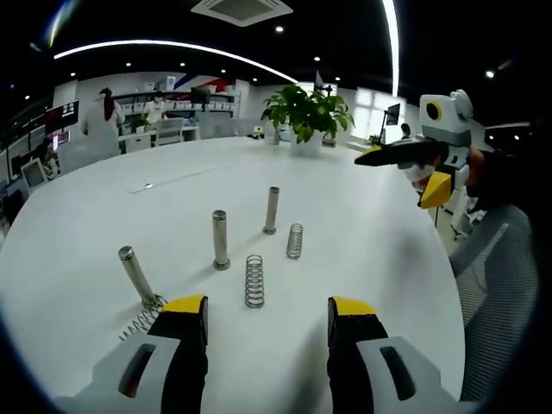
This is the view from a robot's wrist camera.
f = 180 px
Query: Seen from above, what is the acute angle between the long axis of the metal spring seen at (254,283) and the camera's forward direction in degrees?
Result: 10°
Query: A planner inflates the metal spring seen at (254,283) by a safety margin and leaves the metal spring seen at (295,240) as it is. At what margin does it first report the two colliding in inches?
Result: 1 inch
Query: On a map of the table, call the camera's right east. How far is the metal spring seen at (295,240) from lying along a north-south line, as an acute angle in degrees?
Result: 4°
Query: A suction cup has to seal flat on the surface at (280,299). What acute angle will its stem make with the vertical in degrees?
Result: 0°
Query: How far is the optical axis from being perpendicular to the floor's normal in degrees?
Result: 26°
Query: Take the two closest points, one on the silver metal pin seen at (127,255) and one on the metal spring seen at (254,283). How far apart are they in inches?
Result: 3 inches
